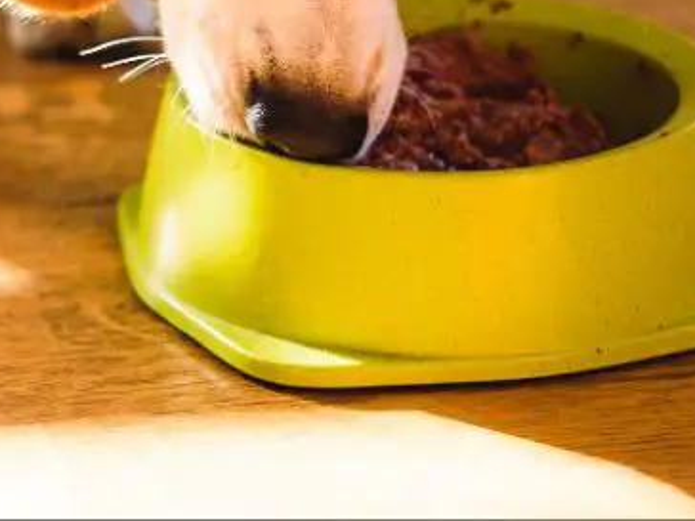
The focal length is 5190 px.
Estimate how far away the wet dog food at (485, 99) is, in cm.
160.1
